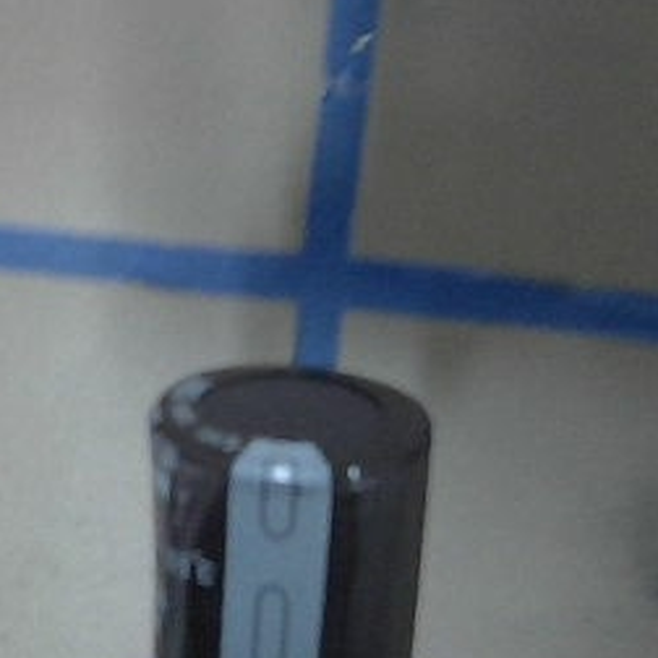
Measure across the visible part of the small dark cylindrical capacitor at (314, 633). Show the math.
Physical size ≈ 2.9 cm
Endpoints: (157, 630), (411, 636)
Apparent size = √((411 − 157)² + (636 − 630)²) = 254 px
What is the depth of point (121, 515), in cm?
26.5
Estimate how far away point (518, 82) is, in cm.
23.7
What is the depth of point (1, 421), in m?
0.266
